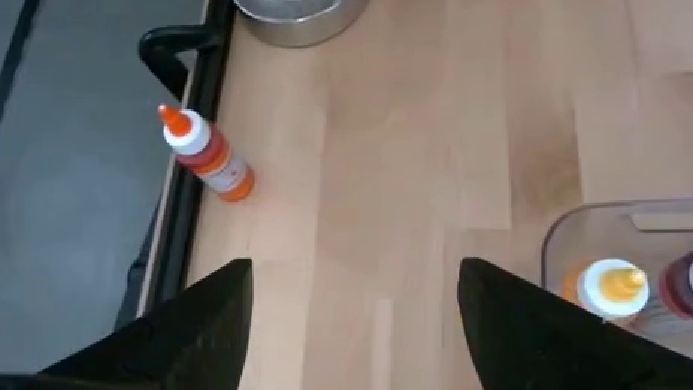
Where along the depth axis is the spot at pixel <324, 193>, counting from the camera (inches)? Relative to the camera, the spot at pixel <324, 193> sits at a depth of 15.0 in.
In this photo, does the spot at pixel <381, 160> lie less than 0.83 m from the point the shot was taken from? yep
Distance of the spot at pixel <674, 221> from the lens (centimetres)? In camera coordinates, the spot at pixel <674, 221> has a depth of 33.5 cm.
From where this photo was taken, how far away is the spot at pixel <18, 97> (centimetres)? The spot at pixel <18, 97> is at a depth of 169.0 cm.
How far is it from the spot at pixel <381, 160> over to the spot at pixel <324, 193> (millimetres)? distance from the spot at pixel <381, 160> to the spot at pixel <324, 193> is roughly 51 mm
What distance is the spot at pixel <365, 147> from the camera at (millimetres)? The distance between the lens and the spot at pixel <365, 147> is 390 mm.
